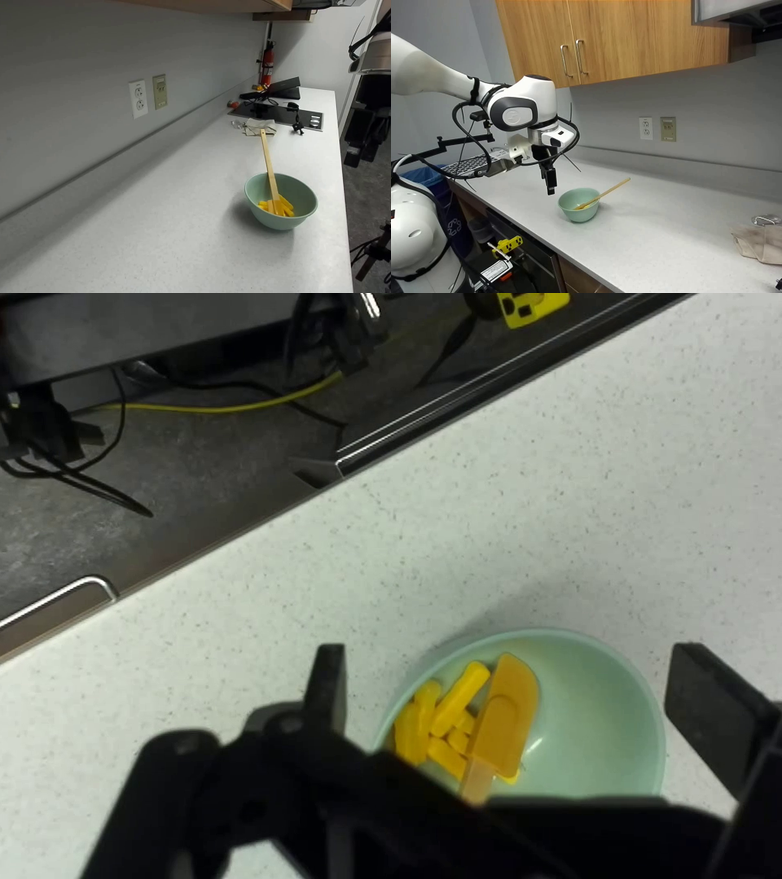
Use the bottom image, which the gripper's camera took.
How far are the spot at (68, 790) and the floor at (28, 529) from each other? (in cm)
~104.6 centimeters

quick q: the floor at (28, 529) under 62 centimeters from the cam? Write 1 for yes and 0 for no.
0

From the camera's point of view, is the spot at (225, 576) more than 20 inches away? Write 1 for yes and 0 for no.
0

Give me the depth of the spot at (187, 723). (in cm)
~36.2 centimeters

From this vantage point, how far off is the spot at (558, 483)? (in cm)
~38.5 centimeters

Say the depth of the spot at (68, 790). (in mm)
~354 millimeters

